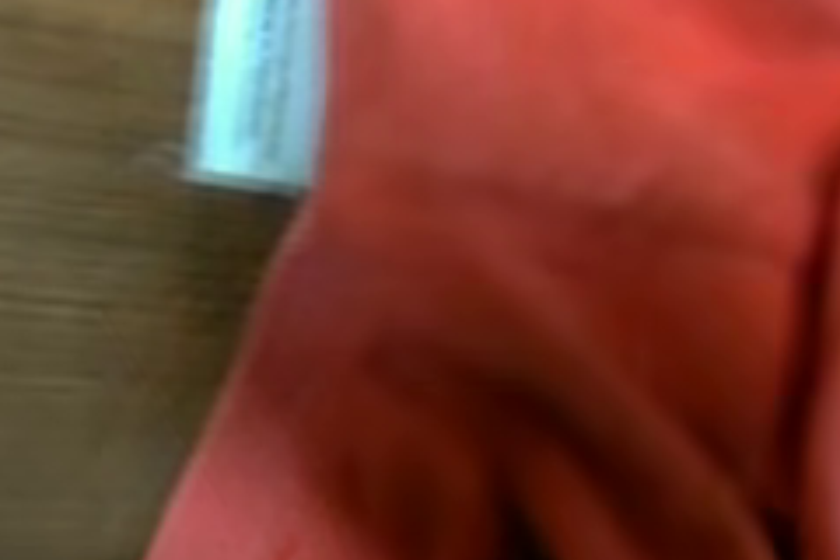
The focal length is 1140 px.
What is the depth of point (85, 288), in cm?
13.2
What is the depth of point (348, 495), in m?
0.14
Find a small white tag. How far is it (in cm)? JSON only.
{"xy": [260, 71], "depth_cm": 13.7}
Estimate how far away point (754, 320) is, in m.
0.15
